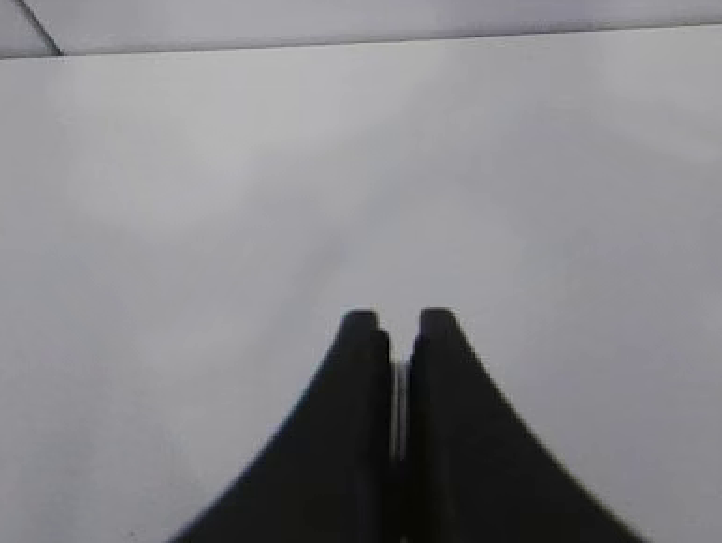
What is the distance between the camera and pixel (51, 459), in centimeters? around 28.7 centimeters
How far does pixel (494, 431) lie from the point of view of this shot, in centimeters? around 8.9 centimeters
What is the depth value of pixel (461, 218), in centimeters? around 29.8 centimeters
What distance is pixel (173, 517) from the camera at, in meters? around 0.274 meters
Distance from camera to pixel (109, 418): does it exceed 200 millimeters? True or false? true
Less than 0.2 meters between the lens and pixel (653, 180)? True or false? false
